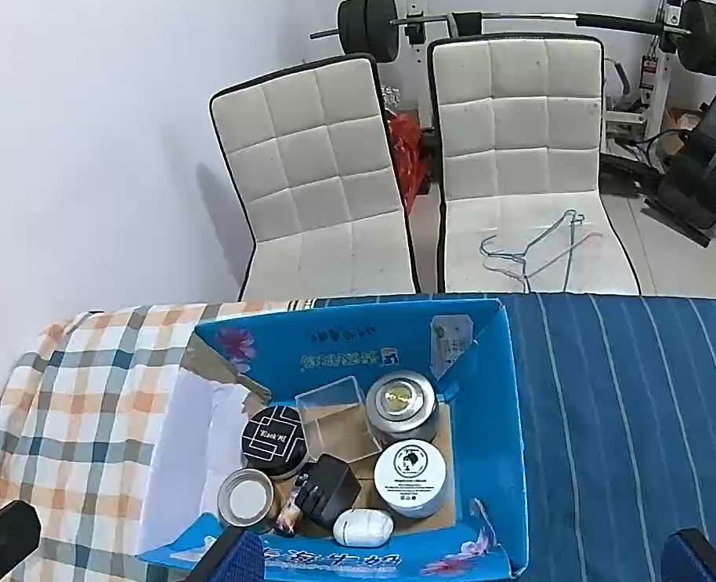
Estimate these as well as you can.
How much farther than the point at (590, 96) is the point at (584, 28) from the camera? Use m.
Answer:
about 0.692 m
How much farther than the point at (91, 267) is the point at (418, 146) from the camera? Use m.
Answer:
about 0.951 m
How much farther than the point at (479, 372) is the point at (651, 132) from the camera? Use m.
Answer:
about 1.328 m
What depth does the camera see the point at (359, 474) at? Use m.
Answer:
about 0.473 m
